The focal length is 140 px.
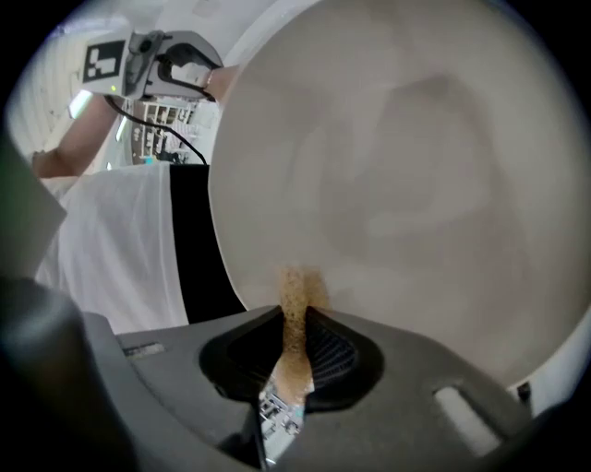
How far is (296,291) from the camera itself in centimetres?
10.7

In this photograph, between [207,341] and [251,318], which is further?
[251,318]

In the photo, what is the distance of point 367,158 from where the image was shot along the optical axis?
0.126 metres

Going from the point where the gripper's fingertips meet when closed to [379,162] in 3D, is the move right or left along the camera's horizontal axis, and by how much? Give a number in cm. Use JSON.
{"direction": "right", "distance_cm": 9.0}

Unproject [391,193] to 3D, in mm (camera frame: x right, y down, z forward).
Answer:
(93, -42, 120)

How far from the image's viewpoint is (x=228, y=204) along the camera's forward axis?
0.152 metres

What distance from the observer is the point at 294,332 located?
9.4 centimetres

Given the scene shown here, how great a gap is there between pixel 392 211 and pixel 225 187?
0.185 metres

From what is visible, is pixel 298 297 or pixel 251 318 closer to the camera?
pixel 251 318

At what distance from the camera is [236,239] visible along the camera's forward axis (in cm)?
15.3

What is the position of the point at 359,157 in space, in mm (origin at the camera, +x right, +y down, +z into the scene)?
(67, -84, 130)

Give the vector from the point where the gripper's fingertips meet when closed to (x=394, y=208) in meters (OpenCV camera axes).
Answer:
(0.104, -0.080, 0.015)

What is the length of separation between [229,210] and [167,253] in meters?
0.113

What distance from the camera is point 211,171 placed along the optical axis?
0.456ft

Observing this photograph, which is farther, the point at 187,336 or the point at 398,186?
the point at 398,186

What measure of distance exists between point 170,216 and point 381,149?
0.281 meters

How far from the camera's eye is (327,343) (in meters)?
0.070

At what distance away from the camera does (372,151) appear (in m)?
0.120

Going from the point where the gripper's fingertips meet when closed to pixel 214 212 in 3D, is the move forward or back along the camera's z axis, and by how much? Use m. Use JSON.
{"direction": "forward", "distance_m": 0.039}

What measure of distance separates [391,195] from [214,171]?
0.194m

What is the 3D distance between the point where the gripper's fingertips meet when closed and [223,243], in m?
0.098

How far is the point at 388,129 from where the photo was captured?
0.331ft

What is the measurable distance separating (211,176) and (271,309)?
0.504 ft

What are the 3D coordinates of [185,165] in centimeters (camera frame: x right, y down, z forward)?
(-22.4, -14.1, 21.8)

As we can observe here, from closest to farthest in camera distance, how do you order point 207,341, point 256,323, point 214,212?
point 207,341 → point 256,323 → point 214,212

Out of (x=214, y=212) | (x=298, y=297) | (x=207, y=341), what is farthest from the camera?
(x=214, y=212)

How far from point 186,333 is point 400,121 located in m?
0.219
